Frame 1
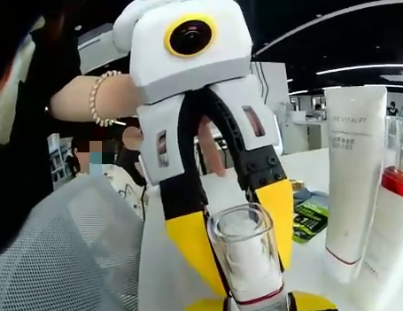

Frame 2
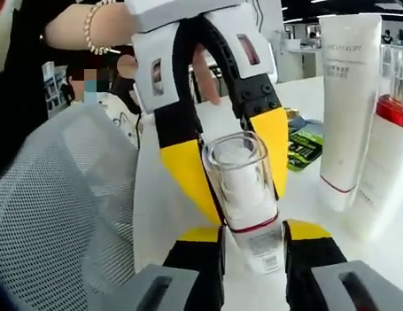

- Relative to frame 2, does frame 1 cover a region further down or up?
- up
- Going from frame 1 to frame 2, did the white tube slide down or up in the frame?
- up
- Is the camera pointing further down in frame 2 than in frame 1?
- yes
